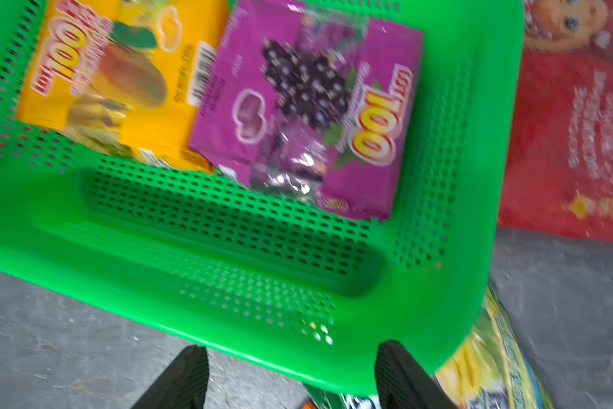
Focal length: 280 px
With the purple candy pack as the fixed target, is the green basket seen at (284, 284) moved down or up in the image? Return JSON.
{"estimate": "up"}

Would 30 cm of travel straight ahead put the fingertips short of the green basket seen at (284, 284)? Return JSON.
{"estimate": false}

